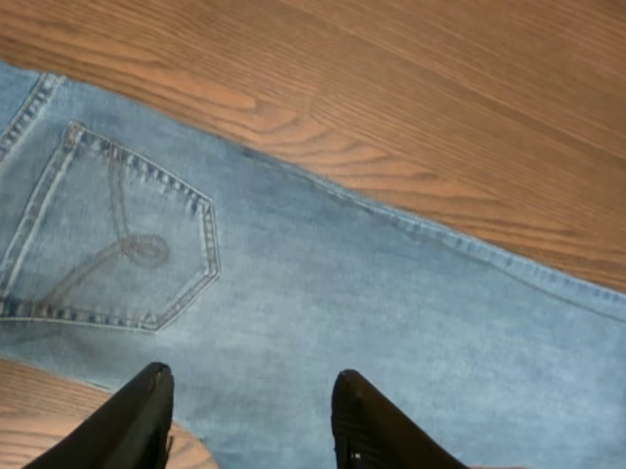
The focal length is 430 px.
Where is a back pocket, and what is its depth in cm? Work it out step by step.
Location: (111, 262)
Endpoints: (23, 217), (191, 301)
Size in the image = sqrt((191 - 23)**2 + (301 - 217)**2) = 188 px
True size ~ 14.0 cm
Depth = focal length * true size / size in the image = 430 * 14.0 / 188 = 32.0 cm
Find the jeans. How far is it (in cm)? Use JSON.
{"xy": [76, 240], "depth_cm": 31.9}
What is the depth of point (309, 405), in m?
0.368
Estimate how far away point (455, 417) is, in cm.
40.8
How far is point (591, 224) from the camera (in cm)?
45.0
